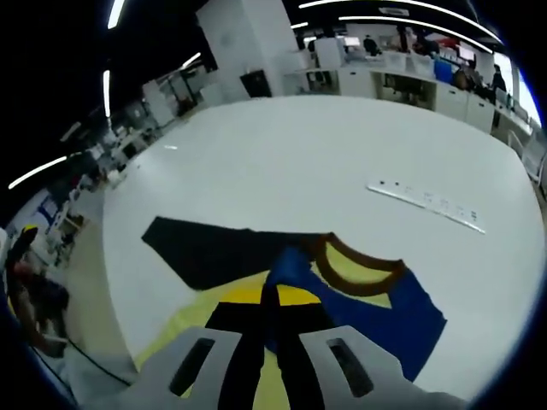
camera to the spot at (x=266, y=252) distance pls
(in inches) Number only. 11.2
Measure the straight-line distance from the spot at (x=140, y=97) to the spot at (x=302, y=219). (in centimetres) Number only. 599.7
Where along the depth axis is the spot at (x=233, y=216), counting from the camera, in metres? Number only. 0.367
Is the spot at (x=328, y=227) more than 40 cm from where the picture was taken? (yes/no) no
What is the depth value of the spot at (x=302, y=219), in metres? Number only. 0.310
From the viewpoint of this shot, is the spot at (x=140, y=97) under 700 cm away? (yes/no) yes
